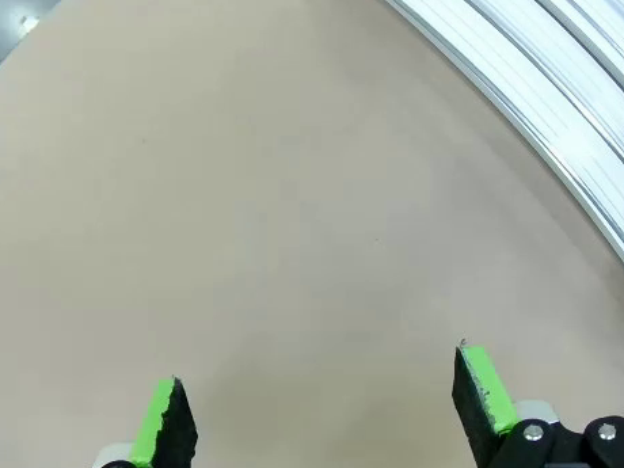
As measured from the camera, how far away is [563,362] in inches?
8.98

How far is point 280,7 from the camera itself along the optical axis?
0.875 feet

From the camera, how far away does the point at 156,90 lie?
27.2cm

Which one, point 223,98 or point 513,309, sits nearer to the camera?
point 513,309

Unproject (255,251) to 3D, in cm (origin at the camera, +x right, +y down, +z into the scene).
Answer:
(-2.9, 0.9, 25.5)

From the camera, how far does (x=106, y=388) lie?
260mm

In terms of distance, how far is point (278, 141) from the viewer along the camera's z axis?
25.9cm

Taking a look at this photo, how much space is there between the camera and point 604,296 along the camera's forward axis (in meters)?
0.228

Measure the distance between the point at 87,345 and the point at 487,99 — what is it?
0.871 ft

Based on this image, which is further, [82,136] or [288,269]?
[82,136]

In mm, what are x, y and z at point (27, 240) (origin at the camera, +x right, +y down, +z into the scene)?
(-180, 5, 276)

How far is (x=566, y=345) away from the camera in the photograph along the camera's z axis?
229 mm

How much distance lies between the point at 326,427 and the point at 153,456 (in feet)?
0.504

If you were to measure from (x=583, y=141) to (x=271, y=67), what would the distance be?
0.175 metres

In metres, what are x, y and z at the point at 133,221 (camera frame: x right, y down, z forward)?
(-0.101, -0.007, 0.267)

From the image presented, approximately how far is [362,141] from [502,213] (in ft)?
0.268

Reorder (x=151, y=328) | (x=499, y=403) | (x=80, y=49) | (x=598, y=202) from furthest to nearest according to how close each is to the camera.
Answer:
(x=80, y=49) → (x=151, y=328) → (x=598, y=202) → (x=499, y=403)

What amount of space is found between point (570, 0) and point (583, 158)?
96mm

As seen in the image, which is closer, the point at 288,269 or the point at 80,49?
the point at 288,269

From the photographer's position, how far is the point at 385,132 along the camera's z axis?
25.2cm

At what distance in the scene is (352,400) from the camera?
9.50 inches

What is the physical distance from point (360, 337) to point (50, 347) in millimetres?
187

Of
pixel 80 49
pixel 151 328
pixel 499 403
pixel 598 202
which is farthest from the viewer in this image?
pixel 80 49
